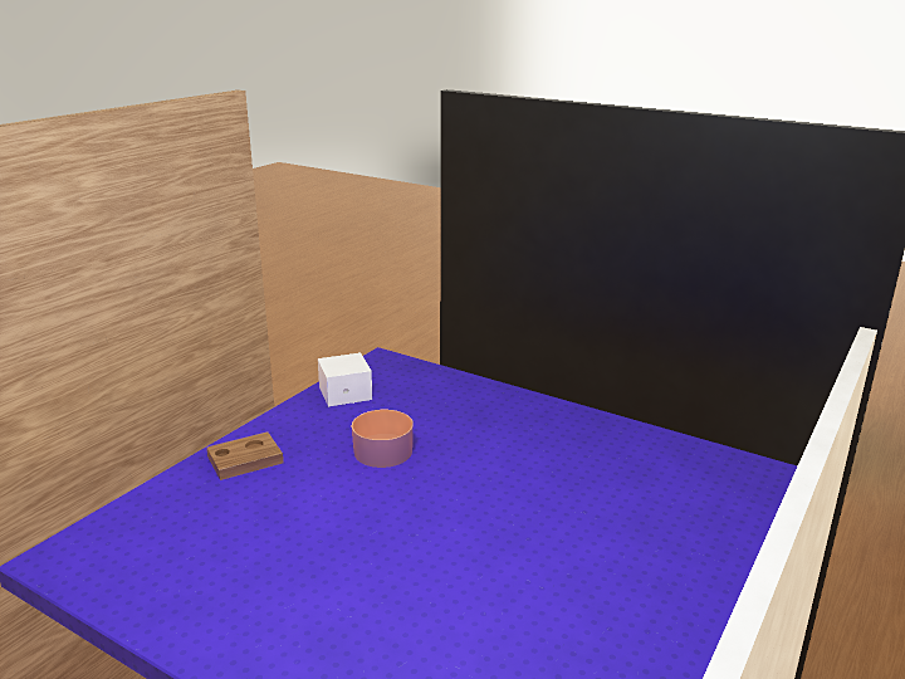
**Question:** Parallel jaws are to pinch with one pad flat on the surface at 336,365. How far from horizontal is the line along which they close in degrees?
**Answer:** ~90 degrees

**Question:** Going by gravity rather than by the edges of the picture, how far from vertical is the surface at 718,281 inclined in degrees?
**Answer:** ~0 degrees

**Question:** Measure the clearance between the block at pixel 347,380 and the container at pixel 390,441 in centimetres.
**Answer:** ~11 centimetres

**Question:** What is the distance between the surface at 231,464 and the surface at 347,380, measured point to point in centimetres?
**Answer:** ~24 centimetres

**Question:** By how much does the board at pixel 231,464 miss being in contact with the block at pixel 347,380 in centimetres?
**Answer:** ~13 centimetres

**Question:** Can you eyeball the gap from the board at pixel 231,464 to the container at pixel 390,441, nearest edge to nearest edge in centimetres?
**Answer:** ~10 centimetres

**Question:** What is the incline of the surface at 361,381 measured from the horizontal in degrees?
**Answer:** ~90 degrees

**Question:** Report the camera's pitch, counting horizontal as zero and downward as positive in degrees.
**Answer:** ~24 degrees

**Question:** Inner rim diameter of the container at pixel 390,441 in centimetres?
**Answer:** ~8 centimetres

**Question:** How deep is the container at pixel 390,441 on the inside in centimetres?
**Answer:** ~4 centimetres

